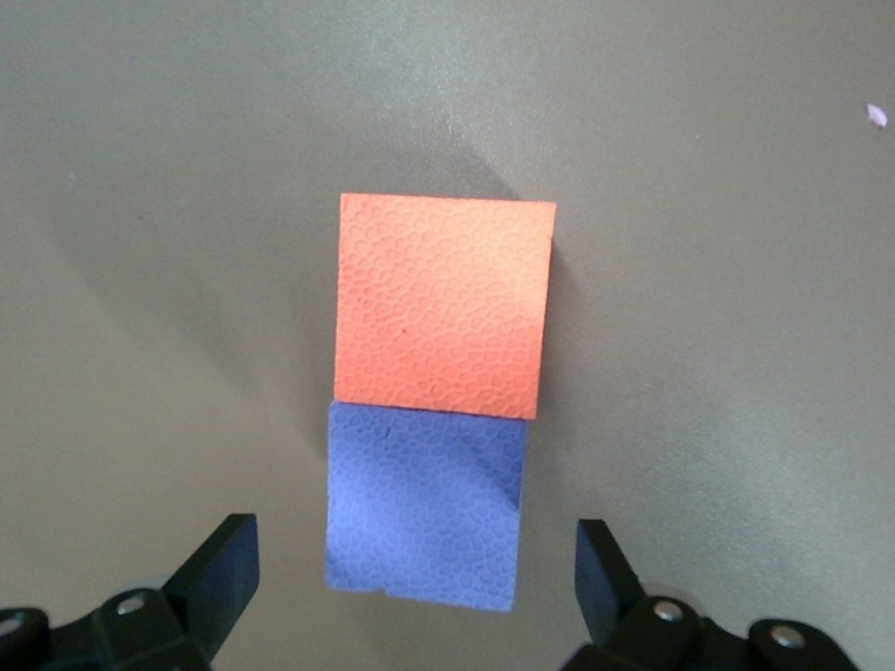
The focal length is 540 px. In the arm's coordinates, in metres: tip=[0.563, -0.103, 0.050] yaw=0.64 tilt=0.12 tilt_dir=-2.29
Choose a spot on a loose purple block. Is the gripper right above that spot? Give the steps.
Loose purple block: pixel (425, 506)
Where the gripper would land: (417, 546)
Gap right in the picture ≈ 0.003 m
Gap up in the picture ≈ 0.014 m
Picture right, in the arm's axes = (cos(yaw), sin(yaw)) = (cos(0.64), sin(0.64)) = (0.802, 0.597)
Picture up, in the arm's axes = (-sin(yaw), cos(yaw)) = (-0.597, 0.802)
Move = gap right * picture right + gap up * picture up = 0.003 * (0.802, 0.597) + 0.014 * (-0.597, 0.802) = (-0.006, 0.013) m
Target = tip + move = (0.563, -0.103) + (-0.006, 0.013) = (0.557, -0.090) m
Distance to move = sqrt((-0.006)^2 + 0.013^2) = 0.014 m
Lined up (within 0.02 m)? 0.014 < 0.02, so yes
